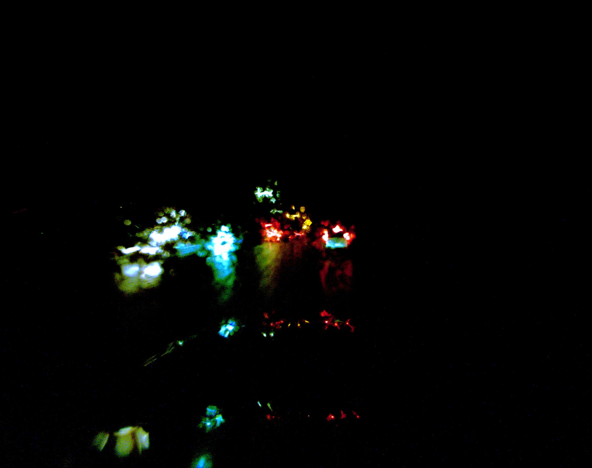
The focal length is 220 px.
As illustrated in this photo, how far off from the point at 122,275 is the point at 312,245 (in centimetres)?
972

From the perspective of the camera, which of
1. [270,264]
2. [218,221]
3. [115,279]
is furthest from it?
[218,221]

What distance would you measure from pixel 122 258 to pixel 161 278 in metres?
9.97

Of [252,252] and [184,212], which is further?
[184,212]

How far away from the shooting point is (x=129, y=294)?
19.4 ft

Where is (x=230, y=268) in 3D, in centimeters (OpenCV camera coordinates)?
(-668, 337, 2137)

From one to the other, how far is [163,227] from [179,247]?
708 cm

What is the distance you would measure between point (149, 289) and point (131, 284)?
1.59m

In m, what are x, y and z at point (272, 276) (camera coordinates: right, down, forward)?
(-0.97, 1.51, 7.76)

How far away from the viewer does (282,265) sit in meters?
10.2

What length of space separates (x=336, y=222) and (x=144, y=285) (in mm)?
10755

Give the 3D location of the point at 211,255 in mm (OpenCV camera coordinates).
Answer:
(-6398, 1639, 15972)

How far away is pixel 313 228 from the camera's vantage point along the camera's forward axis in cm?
1460

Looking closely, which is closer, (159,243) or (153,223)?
(159,243)

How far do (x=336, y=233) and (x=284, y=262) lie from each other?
15.0 ft

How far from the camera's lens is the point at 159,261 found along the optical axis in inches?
566

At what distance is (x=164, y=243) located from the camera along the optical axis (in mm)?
14999

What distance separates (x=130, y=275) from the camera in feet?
27.1

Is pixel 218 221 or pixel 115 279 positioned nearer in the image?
pixel 115 279

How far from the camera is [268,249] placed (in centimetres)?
5429

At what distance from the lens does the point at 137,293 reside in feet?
19.9

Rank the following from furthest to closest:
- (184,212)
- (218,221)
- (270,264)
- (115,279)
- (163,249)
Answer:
1. (184,212)
2. (218,221)
3. (163,249)
4. (270,264)
5. (115,279)

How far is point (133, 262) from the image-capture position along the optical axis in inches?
543
